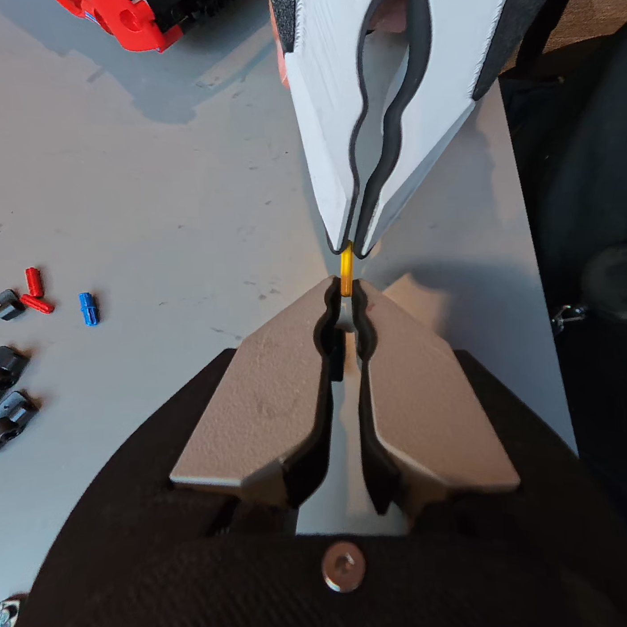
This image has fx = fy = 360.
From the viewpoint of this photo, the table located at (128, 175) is 20.4 centimeters away.
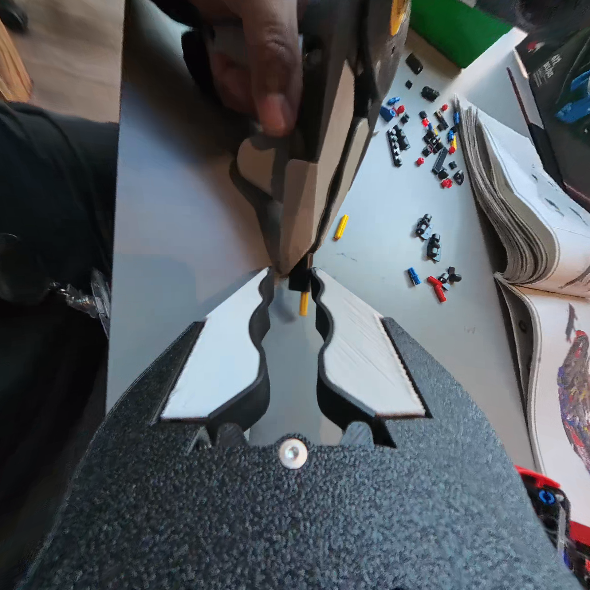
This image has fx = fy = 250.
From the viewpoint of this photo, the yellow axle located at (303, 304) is 16.0 centimeters away.
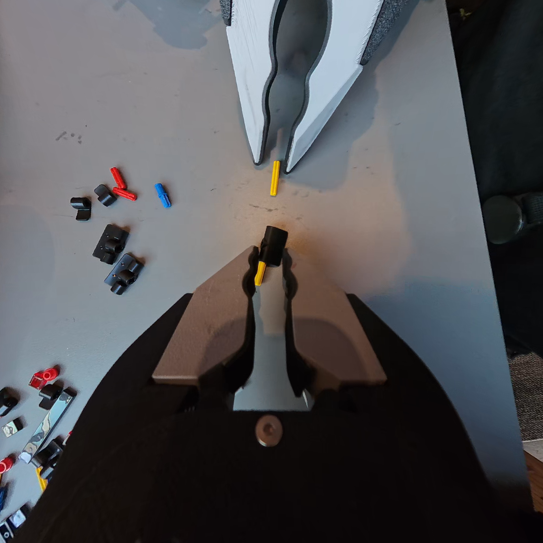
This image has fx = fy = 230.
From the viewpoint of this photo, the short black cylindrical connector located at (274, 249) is 14.9 centimeters away.
